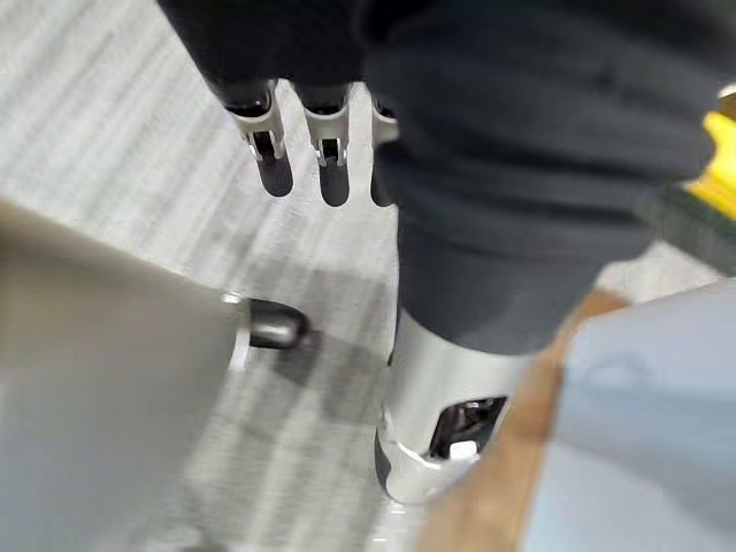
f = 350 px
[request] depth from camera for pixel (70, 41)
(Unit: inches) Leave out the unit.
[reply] 21.8
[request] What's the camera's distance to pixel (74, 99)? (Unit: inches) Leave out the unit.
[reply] 21.1
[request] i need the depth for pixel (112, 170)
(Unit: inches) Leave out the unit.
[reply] 20.6
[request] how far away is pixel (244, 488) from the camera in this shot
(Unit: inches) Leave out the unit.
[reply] 18.2
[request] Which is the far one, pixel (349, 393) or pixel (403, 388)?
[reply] pixel (349, 393)
